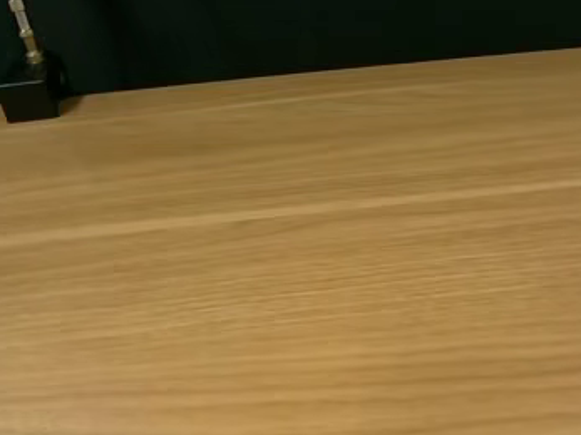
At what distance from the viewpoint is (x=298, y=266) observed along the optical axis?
37.3cm

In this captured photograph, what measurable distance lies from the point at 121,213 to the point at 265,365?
181 mm

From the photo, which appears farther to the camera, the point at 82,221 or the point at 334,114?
the point at 334,114

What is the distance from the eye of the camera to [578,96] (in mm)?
524

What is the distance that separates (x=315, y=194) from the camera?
436mm

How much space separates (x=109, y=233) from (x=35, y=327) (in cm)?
8.8

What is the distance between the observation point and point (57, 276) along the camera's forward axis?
389mm

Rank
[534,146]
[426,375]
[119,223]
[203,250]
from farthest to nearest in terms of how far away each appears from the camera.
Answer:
[534,146] > [119,223] > [203,250] > [426,375]

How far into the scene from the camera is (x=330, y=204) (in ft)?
1.390

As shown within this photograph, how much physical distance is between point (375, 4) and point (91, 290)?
0.454 m

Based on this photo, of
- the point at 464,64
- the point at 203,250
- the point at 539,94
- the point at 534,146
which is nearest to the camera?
the point at 203,250

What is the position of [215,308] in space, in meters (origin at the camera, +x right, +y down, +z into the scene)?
(-0.040, 0.049, 0.350)

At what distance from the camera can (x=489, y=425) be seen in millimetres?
266

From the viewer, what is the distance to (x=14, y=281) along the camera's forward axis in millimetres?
389

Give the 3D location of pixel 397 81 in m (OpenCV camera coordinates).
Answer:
(0.096, -0.121, 0.582)

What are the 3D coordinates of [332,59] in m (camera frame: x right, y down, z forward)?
(0.046, -0.172, 0.718)

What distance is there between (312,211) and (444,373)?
158 mm

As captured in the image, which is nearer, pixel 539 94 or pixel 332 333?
pixel 332 333

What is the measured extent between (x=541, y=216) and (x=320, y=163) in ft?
0.522

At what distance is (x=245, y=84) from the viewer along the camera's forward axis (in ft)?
1.994

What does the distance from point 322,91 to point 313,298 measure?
27.9cm

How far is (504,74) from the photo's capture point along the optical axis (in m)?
0.574

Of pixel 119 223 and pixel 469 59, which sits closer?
pixel 119 223
